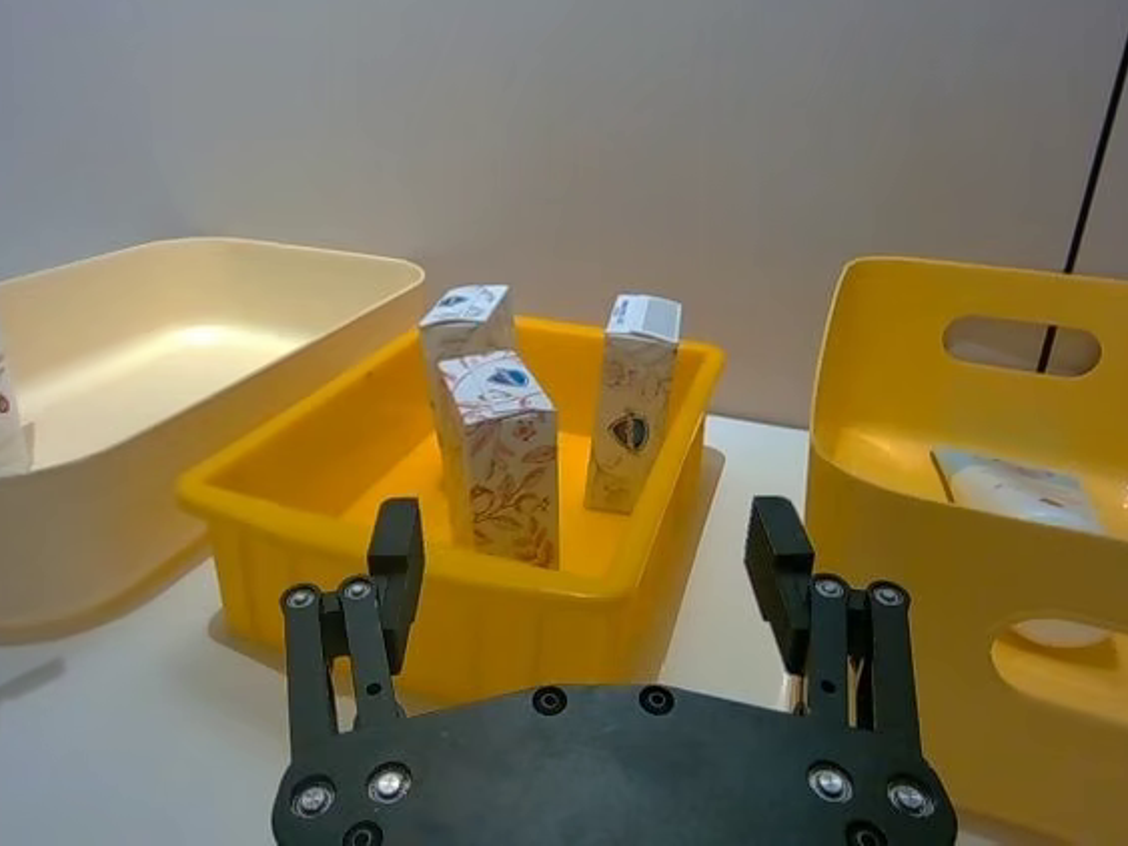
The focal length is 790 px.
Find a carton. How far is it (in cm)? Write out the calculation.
Pixel: (644, 329)
Edge pixels: (619, 512), (647, 297)
Apparent span = sqrt((647 - 619)^2 + (512 - 297)^2) = 217 px
Actual span ≈ 11.2 cm
Depth = focal length * actual span / apparent span = 790 * 11.2 / 217 = 40.8 cm
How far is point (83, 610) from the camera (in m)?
0.327
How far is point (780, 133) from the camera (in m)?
0.461
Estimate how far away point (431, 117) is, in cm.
53.4
